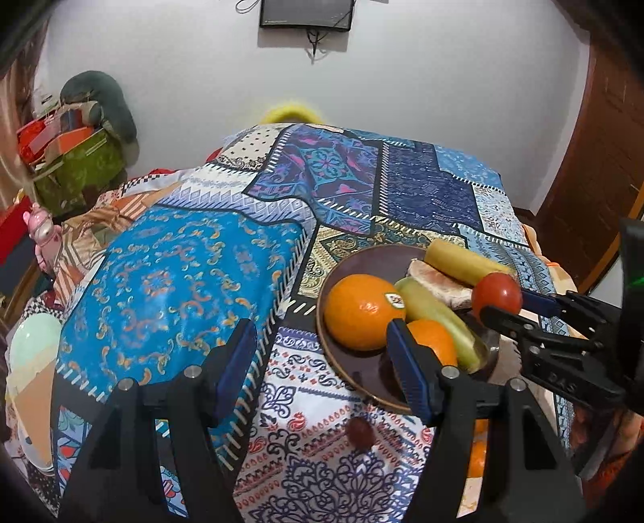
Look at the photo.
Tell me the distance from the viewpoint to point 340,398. roughly 17.3cm
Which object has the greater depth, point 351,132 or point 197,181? point 351,132
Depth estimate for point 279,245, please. roughly 25.0cm
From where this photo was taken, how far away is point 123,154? roughly 99.4cm
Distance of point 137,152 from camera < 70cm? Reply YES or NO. NO
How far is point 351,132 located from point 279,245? roughly 39.4cm
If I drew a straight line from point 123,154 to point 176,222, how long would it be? roughly 135.9cm
